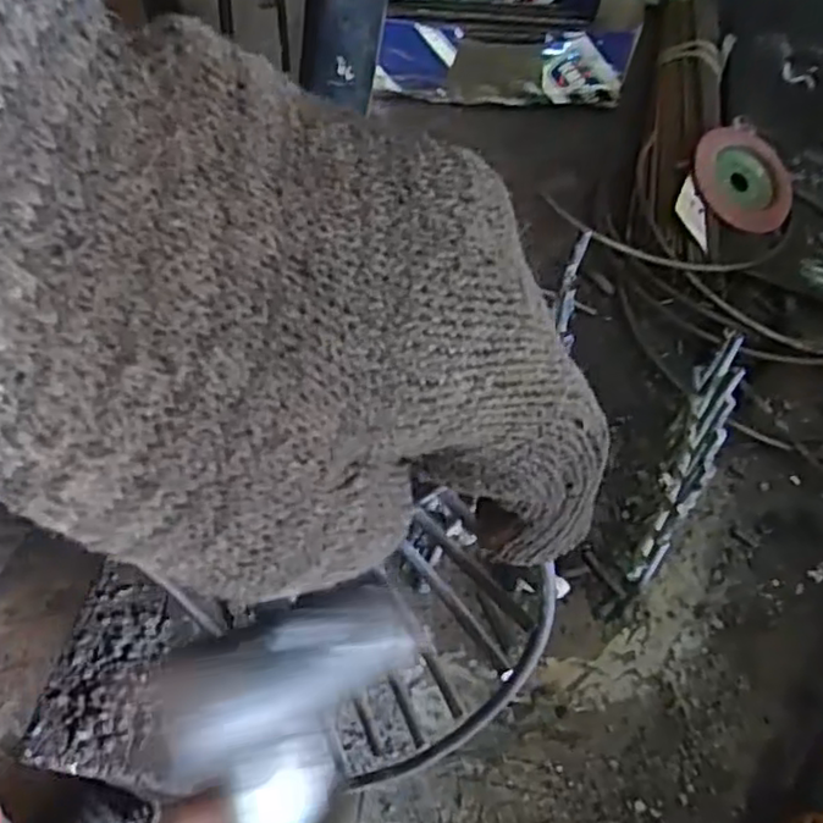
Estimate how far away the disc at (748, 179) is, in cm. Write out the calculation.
Opposite edges: (743, 126), (743, 232)
True size ≈ 7.9 cm
Apparent size = 232 − 126 = 106 px
Focal length ≈ 790 px
Depth = focal length × true size / apparent size = 790 × 7.9 / 106 = 58.9 cm
